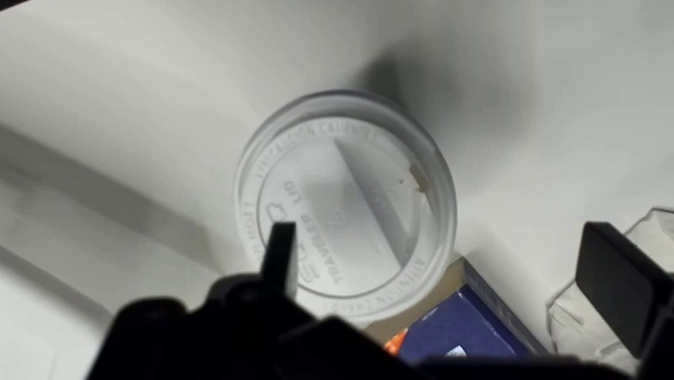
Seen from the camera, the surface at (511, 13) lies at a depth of 284 mm.
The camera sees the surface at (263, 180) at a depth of 199 mm.
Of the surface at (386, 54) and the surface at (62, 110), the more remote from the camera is the surface at (62, 110).
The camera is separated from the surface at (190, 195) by 339 mm.
